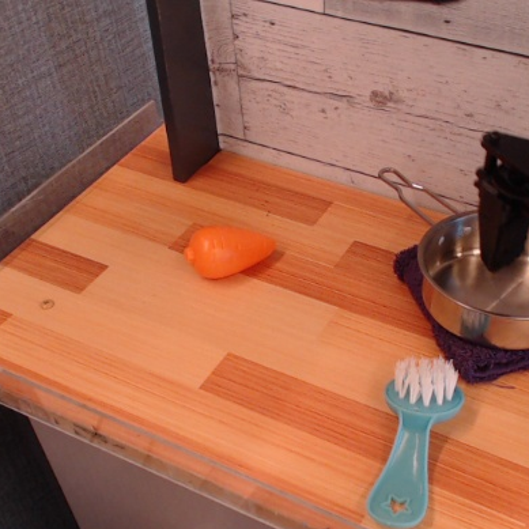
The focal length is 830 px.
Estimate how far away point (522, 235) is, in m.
0.43
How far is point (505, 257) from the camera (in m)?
0.43
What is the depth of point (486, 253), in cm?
42.3
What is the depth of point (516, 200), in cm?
40.0
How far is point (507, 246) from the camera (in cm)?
42.5
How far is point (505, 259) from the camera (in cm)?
43.1
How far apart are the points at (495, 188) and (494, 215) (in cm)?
1.5
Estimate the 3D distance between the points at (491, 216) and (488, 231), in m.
0.01
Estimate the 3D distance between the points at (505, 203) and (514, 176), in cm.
1.4
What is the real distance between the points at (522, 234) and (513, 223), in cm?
1.7
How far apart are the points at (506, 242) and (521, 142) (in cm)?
5.3
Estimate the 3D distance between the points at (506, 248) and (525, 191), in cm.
3.7
